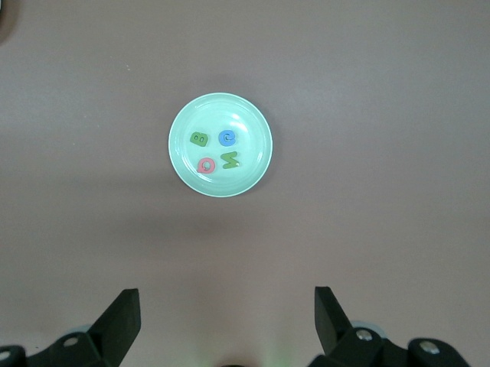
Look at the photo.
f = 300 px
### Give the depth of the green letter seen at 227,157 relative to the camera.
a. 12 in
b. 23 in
b

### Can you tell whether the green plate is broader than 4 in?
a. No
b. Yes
b

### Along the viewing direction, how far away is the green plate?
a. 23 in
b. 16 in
a

